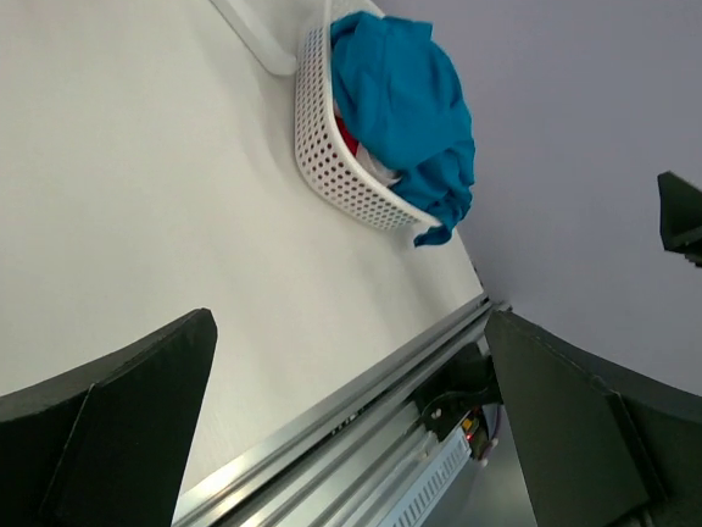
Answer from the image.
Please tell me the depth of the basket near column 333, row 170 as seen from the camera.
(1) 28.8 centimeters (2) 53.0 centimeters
(2) 53.0 centimeters
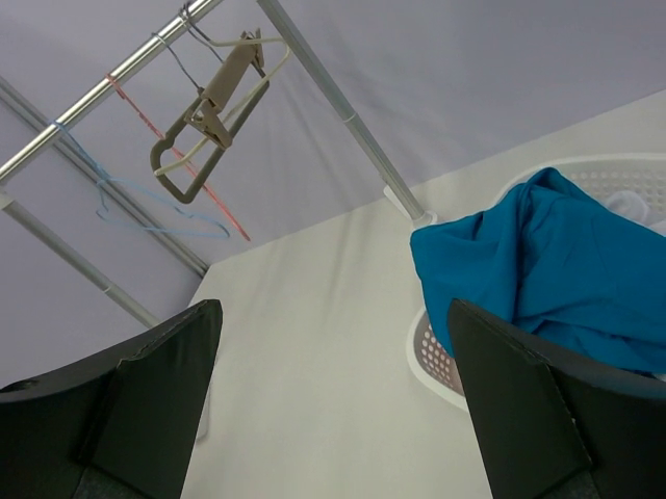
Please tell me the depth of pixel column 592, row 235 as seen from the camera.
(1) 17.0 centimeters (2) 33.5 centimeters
(2) 33.5 centimeters
